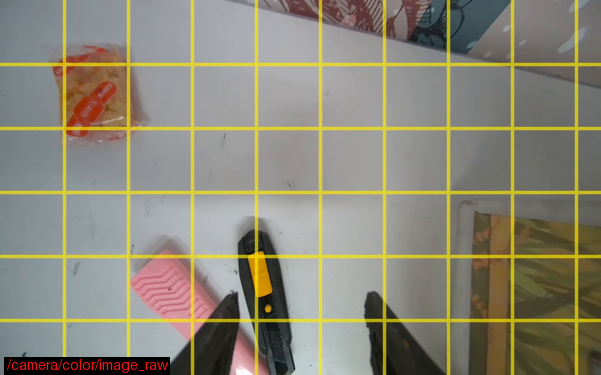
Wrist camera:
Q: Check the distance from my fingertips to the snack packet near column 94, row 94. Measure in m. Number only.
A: 0.221
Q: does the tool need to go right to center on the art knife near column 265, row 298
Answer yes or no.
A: no
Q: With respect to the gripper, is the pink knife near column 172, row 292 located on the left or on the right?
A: left
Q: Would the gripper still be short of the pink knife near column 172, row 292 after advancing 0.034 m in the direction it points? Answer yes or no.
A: yes
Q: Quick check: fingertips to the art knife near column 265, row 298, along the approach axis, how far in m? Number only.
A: 0.050
